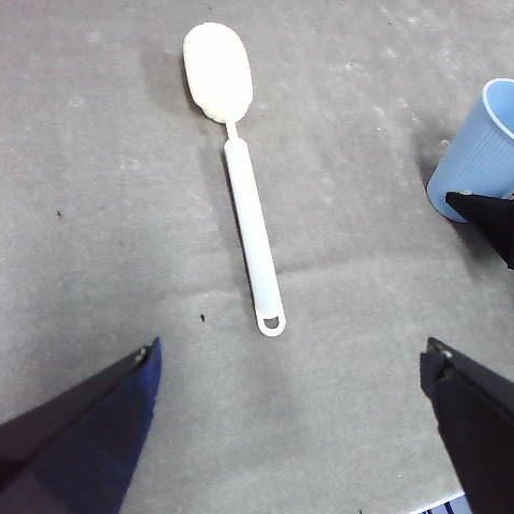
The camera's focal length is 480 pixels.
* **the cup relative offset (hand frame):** right: 15 centimetres / up: 0 centimetres / forward: 29 centimetres
